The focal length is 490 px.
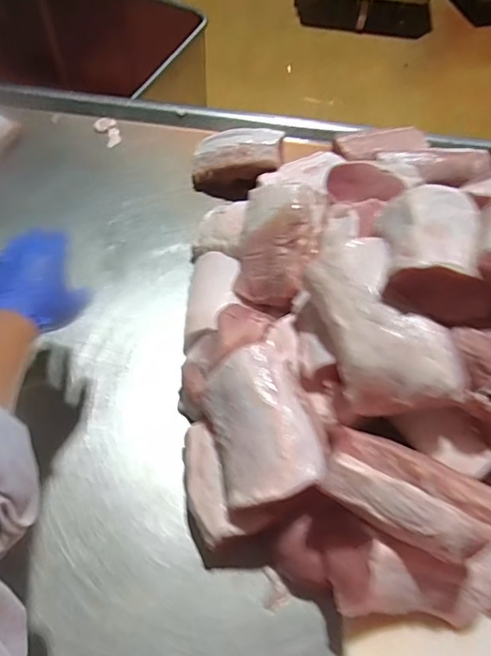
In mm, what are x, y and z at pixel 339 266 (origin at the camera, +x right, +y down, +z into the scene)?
(106, -70, 558)

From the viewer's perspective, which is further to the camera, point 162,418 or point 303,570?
point 162,418

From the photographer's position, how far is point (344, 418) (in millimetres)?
556

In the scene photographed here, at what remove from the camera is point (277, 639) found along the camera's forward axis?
55.3cm

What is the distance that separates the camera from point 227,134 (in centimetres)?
88.4

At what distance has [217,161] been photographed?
85.2 centimetres

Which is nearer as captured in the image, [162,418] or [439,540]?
[439,540]

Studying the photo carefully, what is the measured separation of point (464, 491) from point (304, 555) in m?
0.188

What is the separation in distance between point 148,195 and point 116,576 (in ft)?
2.023

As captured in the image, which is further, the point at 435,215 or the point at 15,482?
the point at 435,215

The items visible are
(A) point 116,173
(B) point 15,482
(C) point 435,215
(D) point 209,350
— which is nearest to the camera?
(B) point 15,482

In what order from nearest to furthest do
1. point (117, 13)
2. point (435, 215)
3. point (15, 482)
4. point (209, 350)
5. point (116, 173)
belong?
point (15, 482)
point (435, 215)
point (209, 350)
point (116, 173)
point (117, 13)

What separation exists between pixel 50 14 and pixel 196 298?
144.9 cm

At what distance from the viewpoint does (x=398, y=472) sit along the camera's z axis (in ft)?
1.528

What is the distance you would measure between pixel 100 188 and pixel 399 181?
1.719 feet

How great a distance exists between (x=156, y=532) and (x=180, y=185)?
1.938 ft

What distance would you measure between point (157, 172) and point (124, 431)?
0.499 metres

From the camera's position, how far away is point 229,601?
56.9cm

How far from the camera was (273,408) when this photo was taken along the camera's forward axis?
1.752ft

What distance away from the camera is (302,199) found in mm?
688

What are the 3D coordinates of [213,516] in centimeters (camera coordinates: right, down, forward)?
(-3.6, 21.1, 55.2)

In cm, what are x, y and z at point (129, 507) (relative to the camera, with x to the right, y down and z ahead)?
(-14.5, 22.3, 61.3)

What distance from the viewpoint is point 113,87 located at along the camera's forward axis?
1.730 meters
